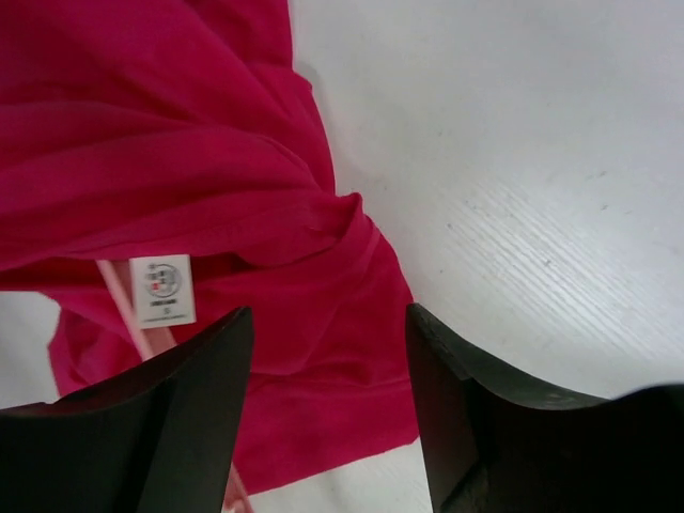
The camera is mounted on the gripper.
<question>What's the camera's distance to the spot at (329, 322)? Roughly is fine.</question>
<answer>10 inches.</answer>
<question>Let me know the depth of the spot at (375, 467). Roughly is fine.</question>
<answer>10 inches.</answer>
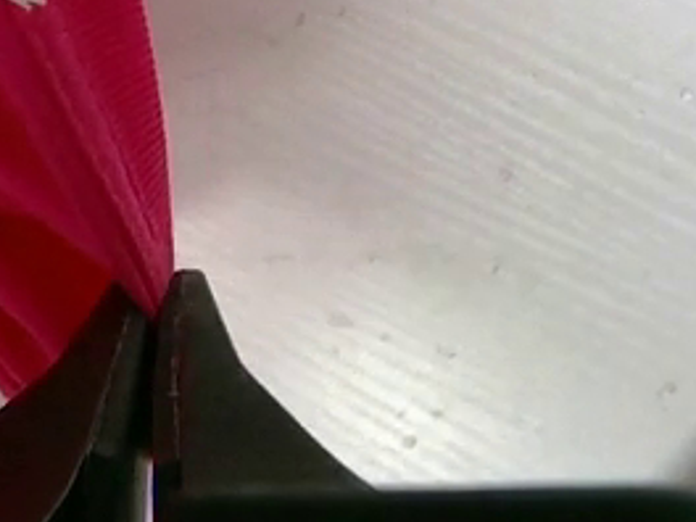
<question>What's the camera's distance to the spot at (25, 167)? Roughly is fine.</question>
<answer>7 inches.</answer>
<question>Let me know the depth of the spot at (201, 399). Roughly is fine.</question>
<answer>4 inches.</answer>
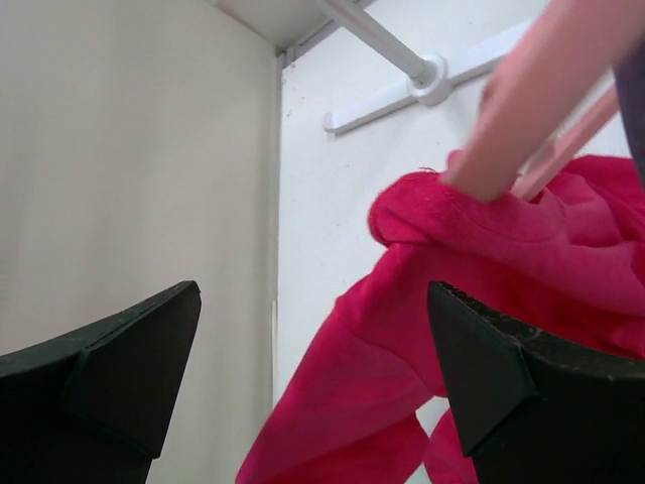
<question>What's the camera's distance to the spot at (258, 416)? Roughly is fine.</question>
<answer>26 inches.</answer>
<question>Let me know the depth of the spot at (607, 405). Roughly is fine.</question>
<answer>2 inches.</answer>
